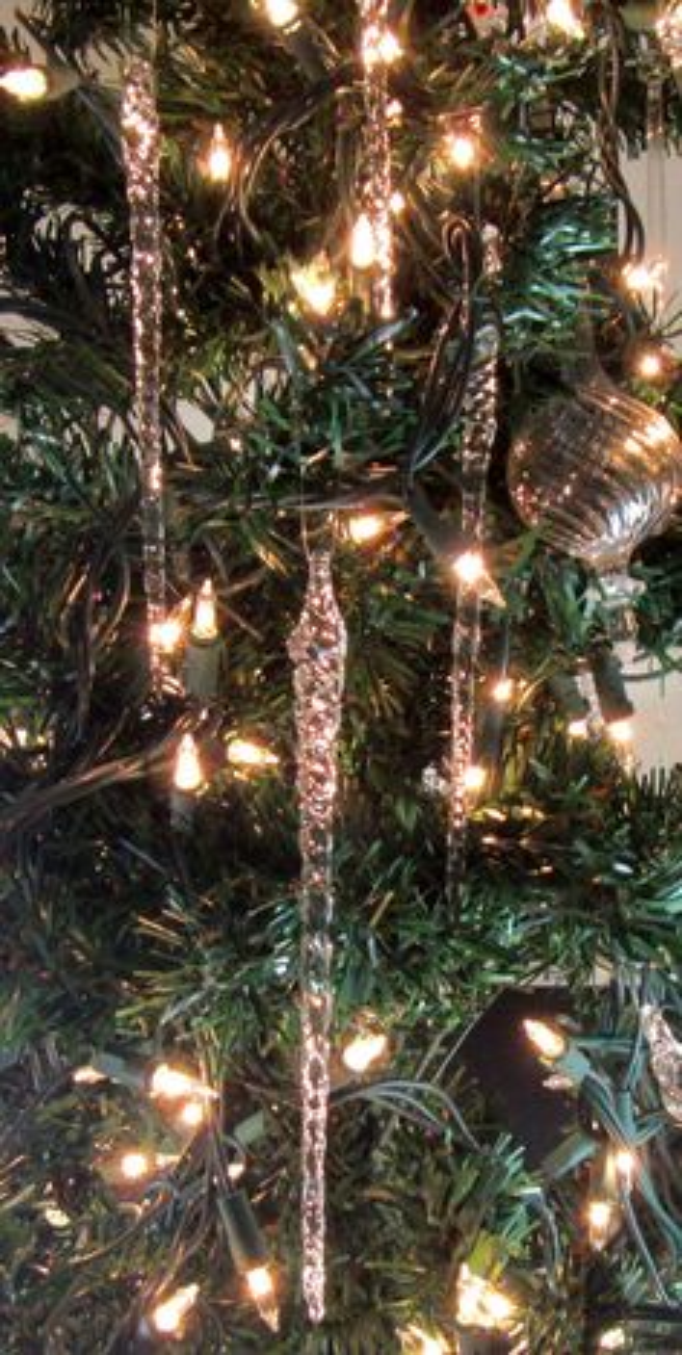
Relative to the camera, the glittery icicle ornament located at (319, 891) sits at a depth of 512 mm.
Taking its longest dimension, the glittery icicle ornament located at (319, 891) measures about 178 mm.
